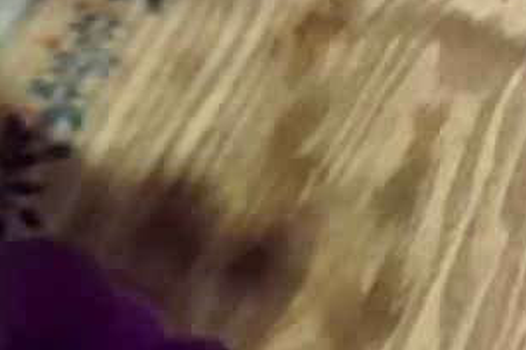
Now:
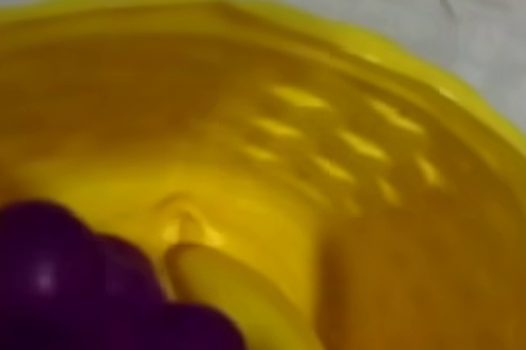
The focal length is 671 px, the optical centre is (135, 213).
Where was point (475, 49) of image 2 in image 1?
out of view
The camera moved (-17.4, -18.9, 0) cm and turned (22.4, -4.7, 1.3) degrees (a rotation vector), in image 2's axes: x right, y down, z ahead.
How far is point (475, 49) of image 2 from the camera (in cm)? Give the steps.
In image 1: out of view, so can't triangulate
Depth by eye ≈ 28.4 cm
